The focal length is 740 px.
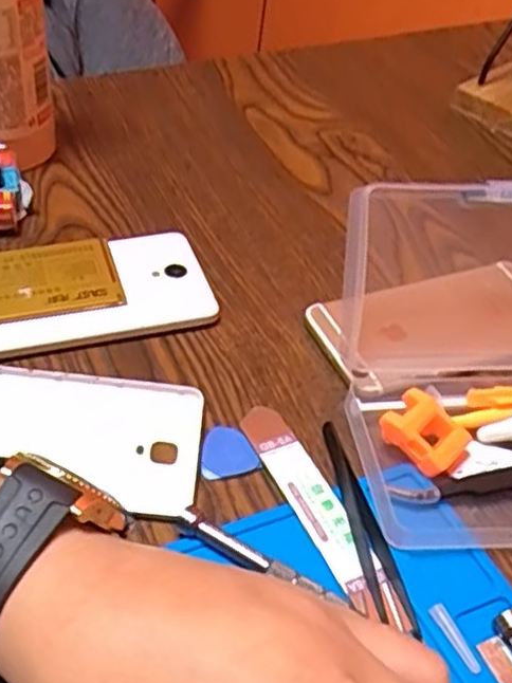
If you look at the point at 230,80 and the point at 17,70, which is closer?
the point at 17,70

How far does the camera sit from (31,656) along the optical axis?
19.6 cm

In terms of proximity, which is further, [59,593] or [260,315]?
[260,315]

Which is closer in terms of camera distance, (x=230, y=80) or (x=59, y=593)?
(x=59, y=593)

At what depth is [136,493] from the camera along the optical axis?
31.6 centimetres

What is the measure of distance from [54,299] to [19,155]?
0.483ft

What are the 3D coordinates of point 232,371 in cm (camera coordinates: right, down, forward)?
(-1.3, 1.6, 37.6)

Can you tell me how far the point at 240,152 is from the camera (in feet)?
1.72

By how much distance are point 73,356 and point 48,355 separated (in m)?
0.01

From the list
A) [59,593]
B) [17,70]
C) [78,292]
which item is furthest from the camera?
[17,70]

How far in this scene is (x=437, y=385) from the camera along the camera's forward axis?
1.223ft

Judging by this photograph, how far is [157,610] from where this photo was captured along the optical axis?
20.3 centimetres

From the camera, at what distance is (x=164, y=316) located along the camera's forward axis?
39.0 cm

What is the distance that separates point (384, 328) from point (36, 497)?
0.757ft

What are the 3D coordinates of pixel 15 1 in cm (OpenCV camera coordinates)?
(-13.4, -18.6, 41.5)

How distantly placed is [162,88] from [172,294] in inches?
9.28

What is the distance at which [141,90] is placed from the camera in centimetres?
57.3

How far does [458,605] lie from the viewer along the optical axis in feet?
0.97

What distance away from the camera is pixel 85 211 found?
463 millimetres

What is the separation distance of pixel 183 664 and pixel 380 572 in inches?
5.03

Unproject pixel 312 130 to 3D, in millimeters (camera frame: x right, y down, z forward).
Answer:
(36, -148, 558)

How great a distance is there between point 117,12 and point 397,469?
2.779 feet

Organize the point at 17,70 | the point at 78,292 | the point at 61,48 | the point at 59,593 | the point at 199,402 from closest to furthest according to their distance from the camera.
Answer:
the point at 59,593 → the point at 199,402 → the point at 78,292 → the point at 17,70 → the point at 61,48
